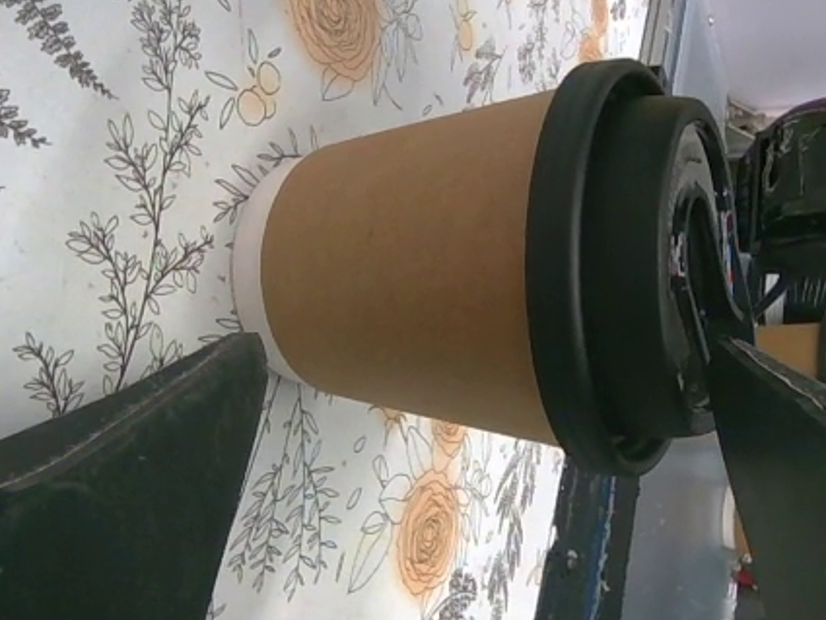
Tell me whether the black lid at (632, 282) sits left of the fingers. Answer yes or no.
no
